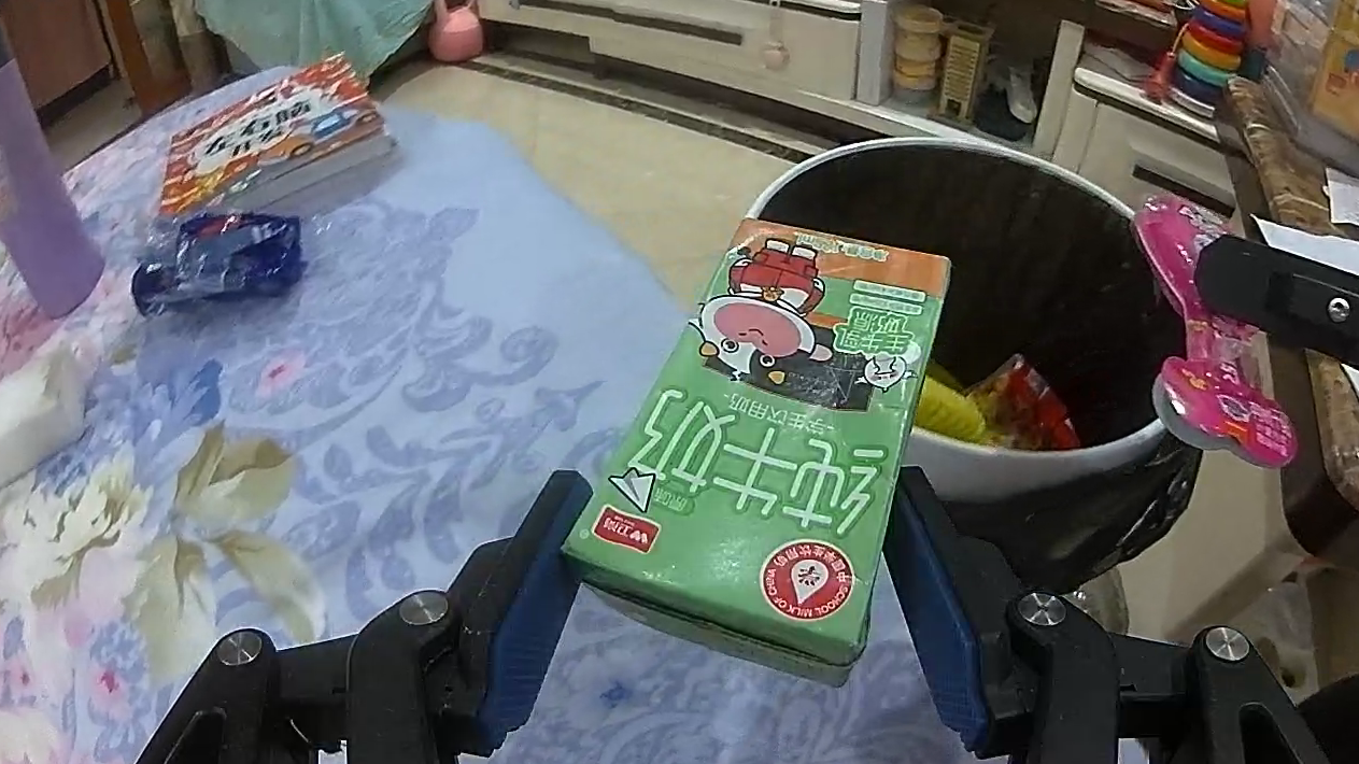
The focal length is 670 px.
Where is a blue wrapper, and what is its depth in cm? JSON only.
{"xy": [210, 254], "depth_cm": 24.8}
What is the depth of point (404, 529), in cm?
19.5
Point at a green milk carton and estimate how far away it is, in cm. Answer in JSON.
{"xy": [736, 521], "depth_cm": 10.0}
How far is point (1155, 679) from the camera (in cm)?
6.3
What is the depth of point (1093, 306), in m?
0.308
